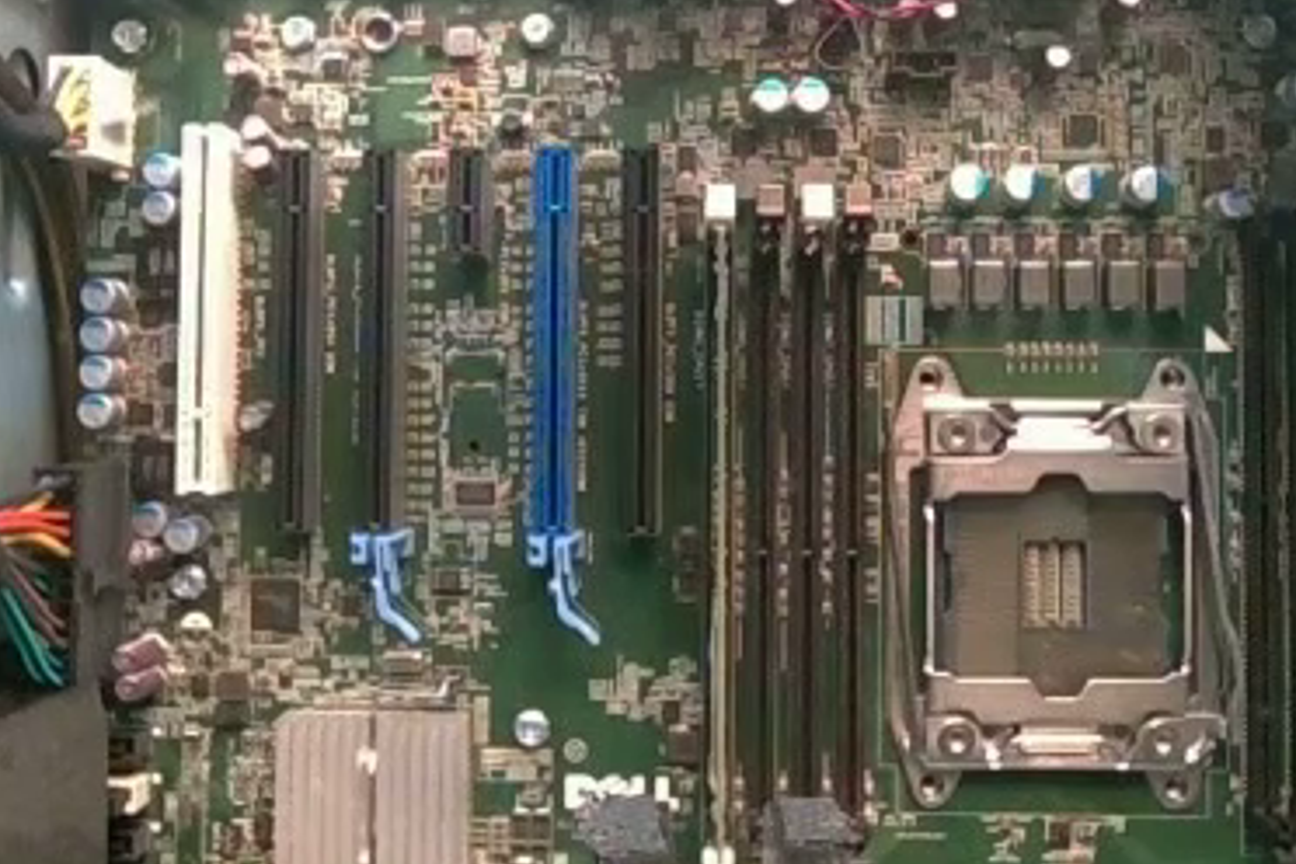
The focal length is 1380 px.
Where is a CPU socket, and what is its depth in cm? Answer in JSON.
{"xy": [1046, 573], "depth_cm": 31.6}
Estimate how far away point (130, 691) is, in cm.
31.5
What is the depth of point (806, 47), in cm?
32.6
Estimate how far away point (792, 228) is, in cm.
32.0
